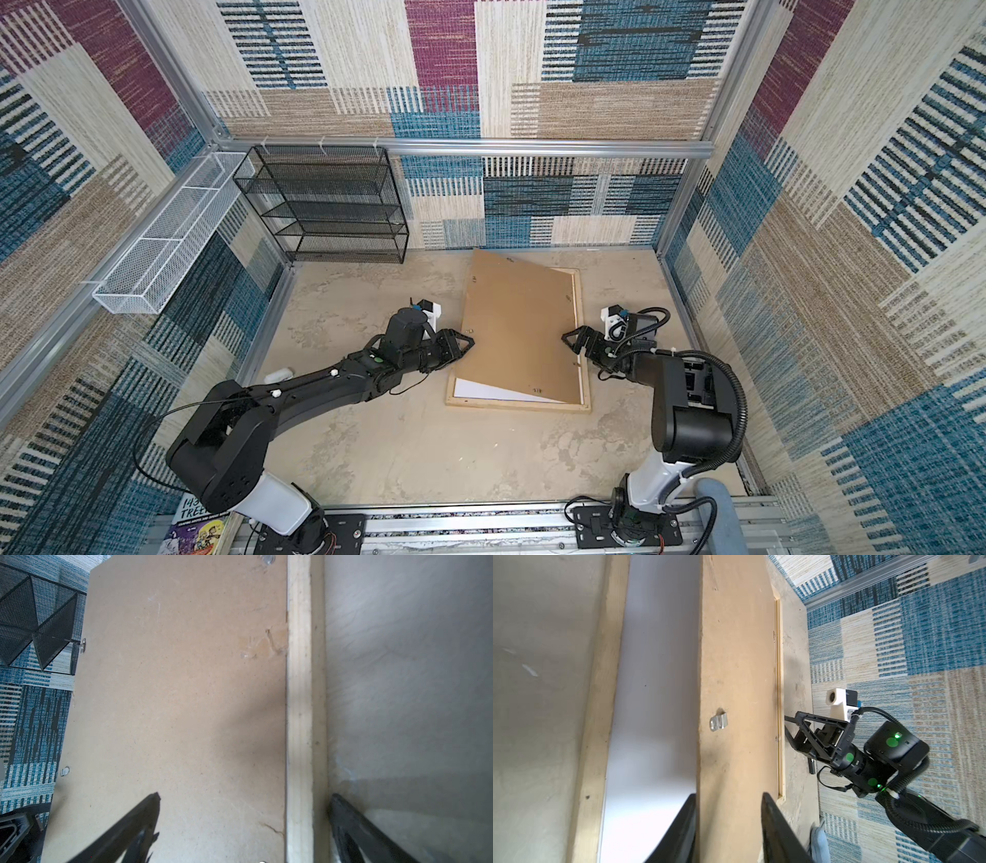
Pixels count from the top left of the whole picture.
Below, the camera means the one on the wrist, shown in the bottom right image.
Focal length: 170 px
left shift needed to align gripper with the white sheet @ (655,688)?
Yep
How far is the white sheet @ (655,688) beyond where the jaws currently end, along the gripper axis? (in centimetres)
11.5 cm
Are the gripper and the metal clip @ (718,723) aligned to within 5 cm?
Yep
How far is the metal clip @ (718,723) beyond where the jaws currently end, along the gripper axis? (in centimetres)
3.1 cm
